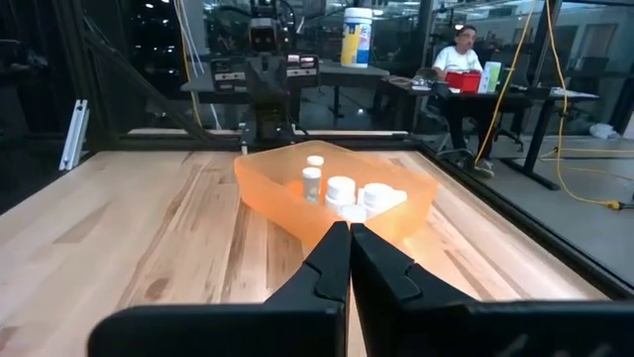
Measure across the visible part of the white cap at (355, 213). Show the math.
True span ≈ 3.1 cm
Opposite edges: (340, 213), (366, 213)
Span in pixels = 366 - 340 = 26 px
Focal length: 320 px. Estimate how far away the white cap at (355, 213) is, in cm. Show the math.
Depth = focal length · true span / span in pixels = 320 · 3.1 / 26 = 38.2 cm
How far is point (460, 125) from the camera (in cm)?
264.3
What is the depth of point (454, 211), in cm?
52.3
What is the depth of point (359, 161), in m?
0.554
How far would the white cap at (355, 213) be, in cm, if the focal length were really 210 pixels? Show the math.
Depth = focal length · true span / span in pixels = 210 · 3.1 / 26 = 25.0 cm
